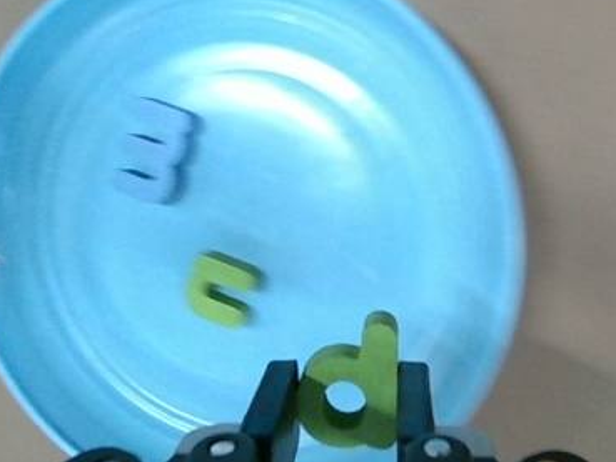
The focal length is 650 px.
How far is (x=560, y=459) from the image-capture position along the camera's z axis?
4.33 inches

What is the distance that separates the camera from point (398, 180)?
0.220 metres

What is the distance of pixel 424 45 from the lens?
0.192 m

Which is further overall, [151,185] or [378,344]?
[151,185]

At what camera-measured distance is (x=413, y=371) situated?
0.156 metres

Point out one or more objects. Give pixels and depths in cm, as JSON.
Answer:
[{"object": "small green letter", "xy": [202, 284], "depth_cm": 24.2}, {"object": "pale blue letter", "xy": [156, 150], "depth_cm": 23.9}, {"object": "blue plate", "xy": [47, 105], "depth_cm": 24.3}]

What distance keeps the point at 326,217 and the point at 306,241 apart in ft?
0.037

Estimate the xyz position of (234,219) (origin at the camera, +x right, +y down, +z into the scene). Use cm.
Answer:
(-2.6, -0.5, 24.0)

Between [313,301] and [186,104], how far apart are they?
8.4cm

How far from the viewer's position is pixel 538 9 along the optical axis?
202 millimetres

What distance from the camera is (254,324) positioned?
9.67 inches

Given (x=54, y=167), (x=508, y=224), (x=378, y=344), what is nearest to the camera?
(x=378, y=344)

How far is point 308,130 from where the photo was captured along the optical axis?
227mm

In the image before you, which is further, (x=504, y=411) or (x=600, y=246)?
(x=504, y=411)

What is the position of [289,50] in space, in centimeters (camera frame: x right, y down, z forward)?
(-0.6, -6.2, 22.1)

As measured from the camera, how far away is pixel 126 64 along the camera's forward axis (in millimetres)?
237

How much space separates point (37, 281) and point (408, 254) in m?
0.141

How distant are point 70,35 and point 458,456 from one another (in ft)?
0.628
